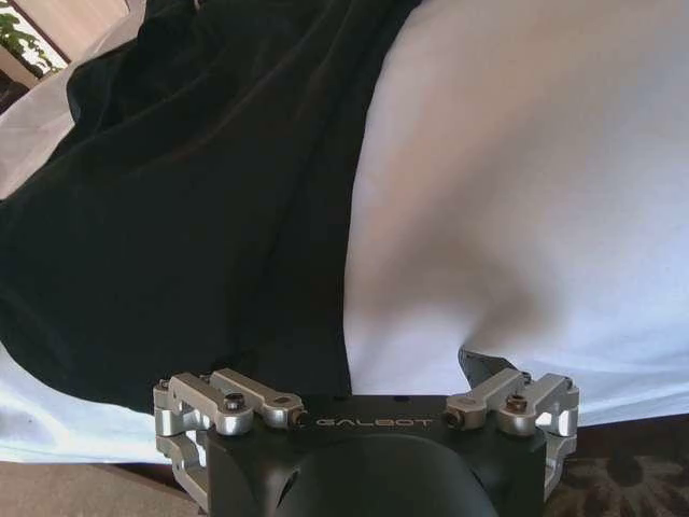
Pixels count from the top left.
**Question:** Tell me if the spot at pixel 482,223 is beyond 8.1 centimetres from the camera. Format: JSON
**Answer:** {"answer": true}

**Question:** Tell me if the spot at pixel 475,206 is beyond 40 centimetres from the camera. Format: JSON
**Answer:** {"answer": false}

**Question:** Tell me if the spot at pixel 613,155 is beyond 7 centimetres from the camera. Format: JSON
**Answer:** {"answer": true}

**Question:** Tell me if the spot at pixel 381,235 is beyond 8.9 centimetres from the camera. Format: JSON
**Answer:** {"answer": true}

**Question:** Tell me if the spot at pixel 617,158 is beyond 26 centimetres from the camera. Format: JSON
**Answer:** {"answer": false}

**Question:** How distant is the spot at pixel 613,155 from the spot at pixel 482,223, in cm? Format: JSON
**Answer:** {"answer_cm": 5.3}

